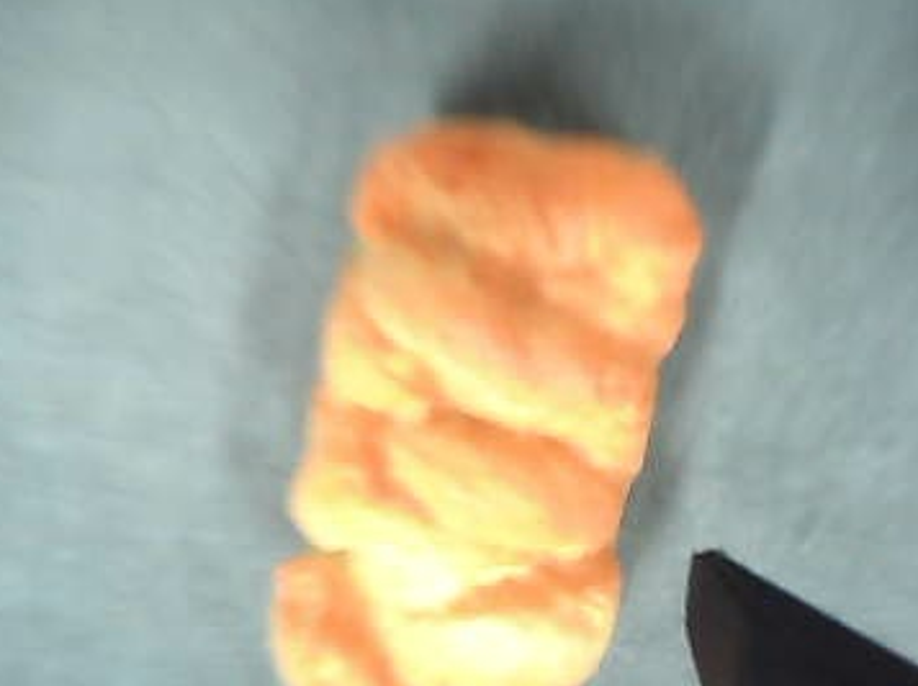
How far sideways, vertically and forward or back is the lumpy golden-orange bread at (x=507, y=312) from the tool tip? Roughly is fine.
right: 33 millimeters, up: 8 millimeters, forward: 63 millimeters
